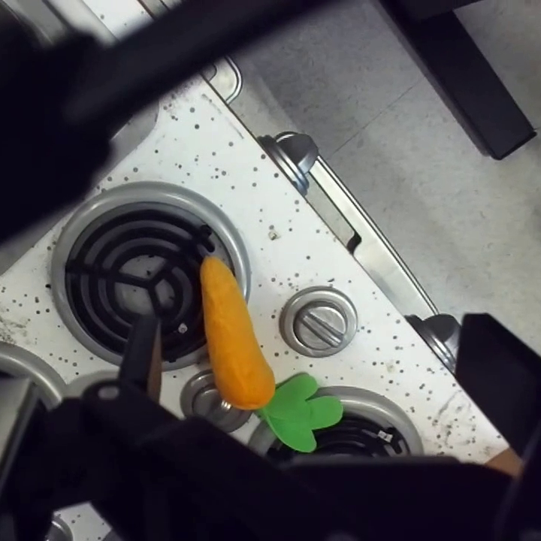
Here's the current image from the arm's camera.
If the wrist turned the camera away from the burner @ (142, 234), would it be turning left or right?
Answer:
Right.
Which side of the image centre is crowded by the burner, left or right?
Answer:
Left.
